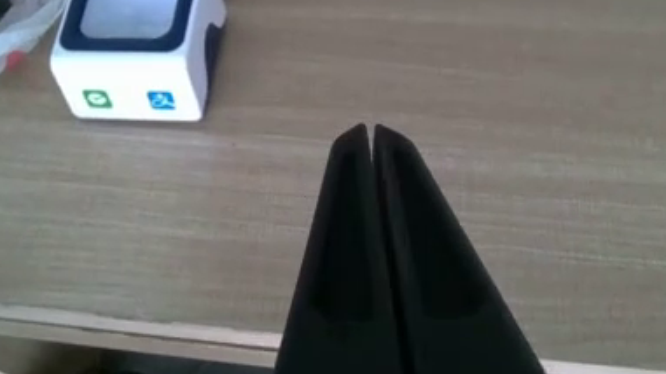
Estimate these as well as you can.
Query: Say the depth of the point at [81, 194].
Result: Roughly 381 mm
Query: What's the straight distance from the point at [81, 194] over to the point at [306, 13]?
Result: Roughly 227 mm
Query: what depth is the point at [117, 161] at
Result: Roughly 394 mm
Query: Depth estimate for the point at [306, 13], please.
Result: Roughly 465 mm
